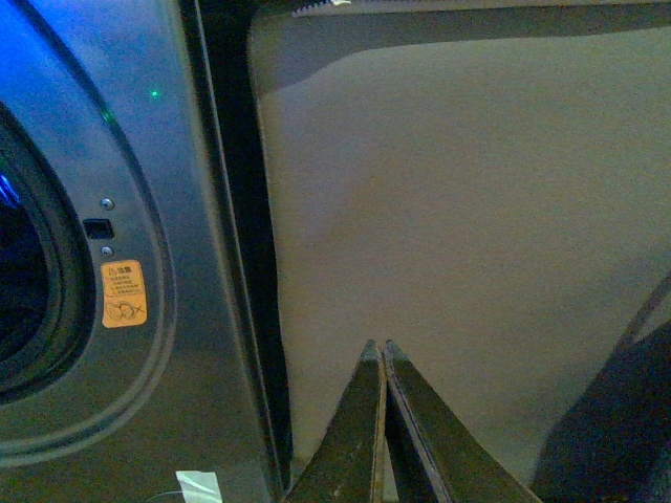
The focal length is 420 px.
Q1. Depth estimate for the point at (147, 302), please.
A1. about 32.6 centimetres

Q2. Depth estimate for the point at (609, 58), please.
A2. about 25.0 centimetres

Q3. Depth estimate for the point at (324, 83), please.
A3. about 25.9 centimetres

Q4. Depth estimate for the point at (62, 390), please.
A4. about 37.8 centimetres

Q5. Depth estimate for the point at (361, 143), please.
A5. about 27.6 centimetres

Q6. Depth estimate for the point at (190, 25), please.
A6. about 22.9 centimetres

